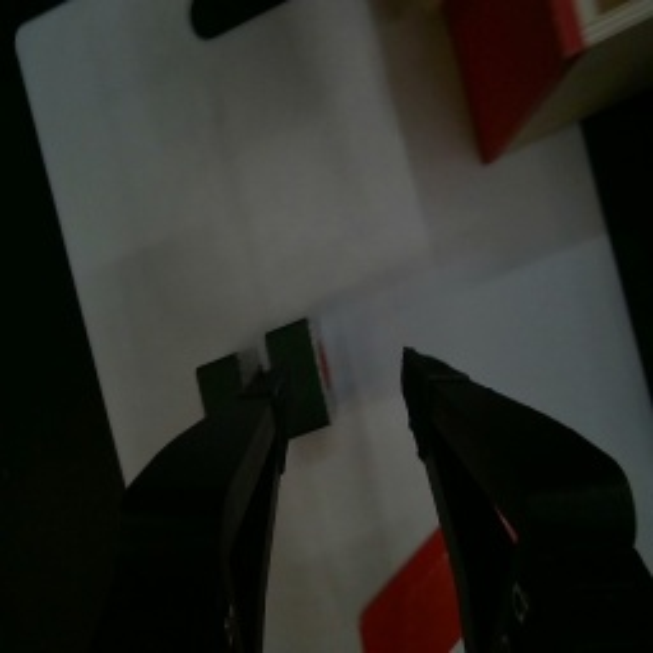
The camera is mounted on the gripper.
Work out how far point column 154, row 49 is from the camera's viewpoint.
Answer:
0.206 metres
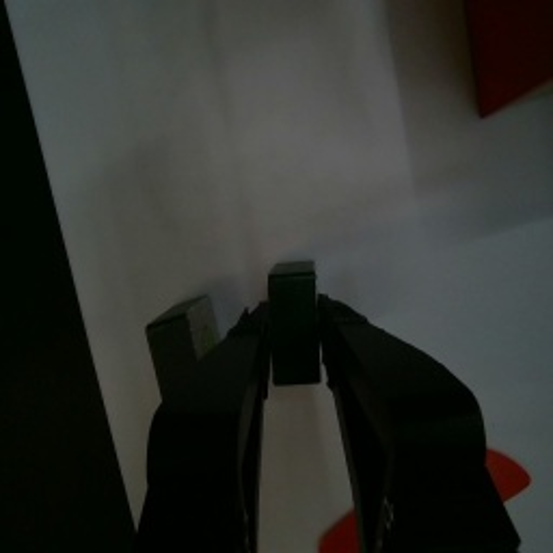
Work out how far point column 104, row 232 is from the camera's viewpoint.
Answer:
0.185 metres
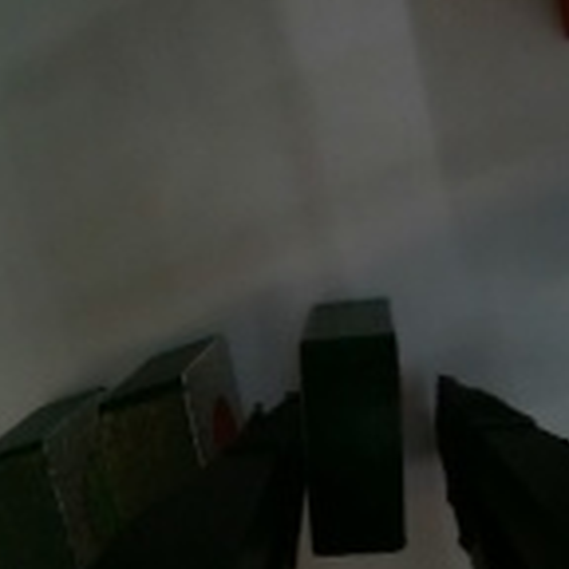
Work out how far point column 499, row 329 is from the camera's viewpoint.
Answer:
0.163 metres
